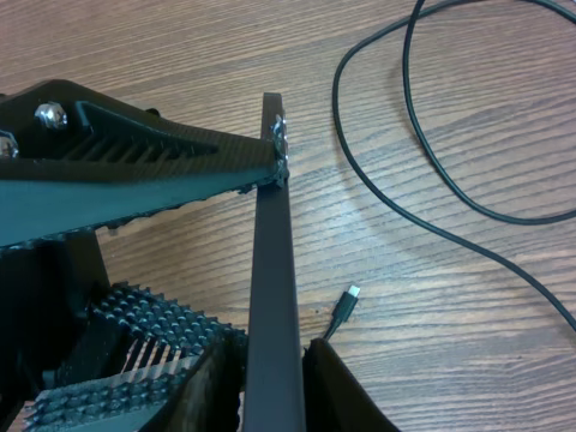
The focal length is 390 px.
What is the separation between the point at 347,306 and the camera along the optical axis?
11.45 inches

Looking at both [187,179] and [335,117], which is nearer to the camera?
[187,179]

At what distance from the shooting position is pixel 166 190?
8.4 cm

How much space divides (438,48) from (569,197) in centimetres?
15.8

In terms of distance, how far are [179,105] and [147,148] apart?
0.893ft

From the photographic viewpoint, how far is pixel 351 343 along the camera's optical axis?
11.46 inches

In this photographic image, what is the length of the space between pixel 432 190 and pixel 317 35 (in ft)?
0.560

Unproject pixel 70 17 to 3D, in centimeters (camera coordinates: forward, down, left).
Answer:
(38.1, -19.9, 21.8)

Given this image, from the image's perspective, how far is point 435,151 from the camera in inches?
12.38

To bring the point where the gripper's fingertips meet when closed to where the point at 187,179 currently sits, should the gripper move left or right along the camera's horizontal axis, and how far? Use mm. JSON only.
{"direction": "left", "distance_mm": 19}

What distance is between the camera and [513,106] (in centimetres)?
31.6

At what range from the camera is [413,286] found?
0.295 metres

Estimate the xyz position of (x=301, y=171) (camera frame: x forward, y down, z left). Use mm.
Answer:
(322, -37, -11)

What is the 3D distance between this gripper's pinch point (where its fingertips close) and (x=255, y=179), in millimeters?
43

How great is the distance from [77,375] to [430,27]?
0.359 meters

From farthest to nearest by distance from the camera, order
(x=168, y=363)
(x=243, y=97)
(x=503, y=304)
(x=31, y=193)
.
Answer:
(x=243, y=97) → (x=503, y=304) → (x=168, y=363) → (x=31, y=193)

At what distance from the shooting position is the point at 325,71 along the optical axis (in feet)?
1.113

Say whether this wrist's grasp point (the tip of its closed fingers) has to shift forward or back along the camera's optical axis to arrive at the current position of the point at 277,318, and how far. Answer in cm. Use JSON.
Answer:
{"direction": "back", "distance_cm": 1.9}

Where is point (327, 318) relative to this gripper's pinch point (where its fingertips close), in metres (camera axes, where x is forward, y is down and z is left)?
(0.202, 0.044, -0.032)

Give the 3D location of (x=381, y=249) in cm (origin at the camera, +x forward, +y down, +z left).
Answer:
(30.3, 2.6, -7.2)

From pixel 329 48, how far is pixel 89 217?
0.309 meters

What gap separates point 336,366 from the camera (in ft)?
0.250

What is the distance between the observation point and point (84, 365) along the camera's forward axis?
0.444 ft

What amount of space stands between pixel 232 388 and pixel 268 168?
0.049 metres

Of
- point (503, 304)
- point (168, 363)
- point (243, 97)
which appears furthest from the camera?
point (243, 97)

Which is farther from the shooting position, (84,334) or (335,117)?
(335,117)

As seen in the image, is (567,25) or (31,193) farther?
(567,25)
